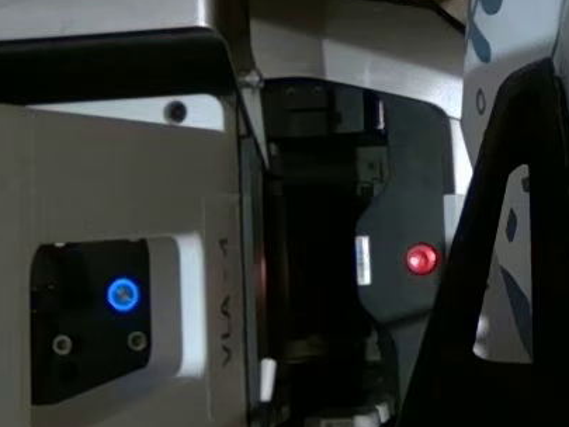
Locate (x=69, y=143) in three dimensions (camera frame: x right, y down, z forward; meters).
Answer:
(-0.066, -0.023, 0.312)

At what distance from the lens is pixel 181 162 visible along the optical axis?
0.41 meters

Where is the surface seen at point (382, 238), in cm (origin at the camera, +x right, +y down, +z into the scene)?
(8.7, 2.1, 78.7)

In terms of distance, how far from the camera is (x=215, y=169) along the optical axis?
1.472ft

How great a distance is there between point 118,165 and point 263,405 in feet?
0.60

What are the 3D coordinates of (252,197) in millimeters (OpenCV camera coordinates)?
(-13, -9, 483)

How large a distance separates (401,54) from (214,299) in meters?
0.40

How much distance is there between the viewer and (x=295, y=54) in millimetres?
810

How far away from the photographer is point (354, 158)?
846 mm

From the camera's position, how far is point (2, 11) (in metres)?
0.48

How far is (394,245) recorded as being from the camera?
0.78 m

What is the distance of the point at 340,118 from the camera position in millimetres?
836

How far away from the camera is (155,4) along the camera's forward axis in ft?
1.52

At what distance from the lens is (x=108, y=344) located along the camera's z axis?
48.9 centimetres
